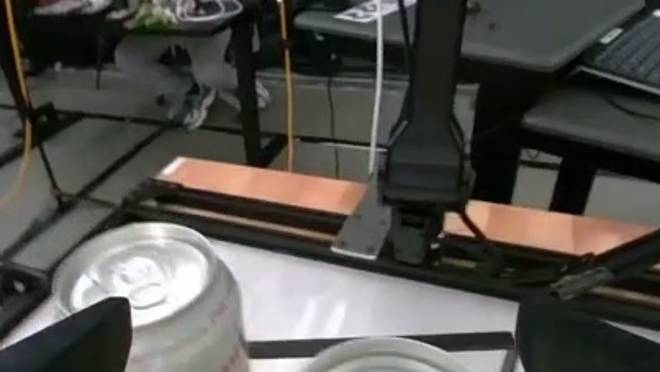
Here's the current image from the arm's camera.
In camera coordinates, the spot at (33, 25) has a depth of 1.98 m.
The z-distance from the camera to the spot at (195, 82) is 2.84 m.
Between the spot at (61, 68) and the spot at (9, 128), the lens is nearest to the spot at (9, 128).
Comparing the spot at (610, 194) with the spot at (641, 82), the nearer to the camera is the spot at (641, 82).
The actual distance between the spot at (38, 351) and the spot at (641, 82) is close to 0.86 m.
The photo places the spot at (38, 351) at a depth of 0.07 m.
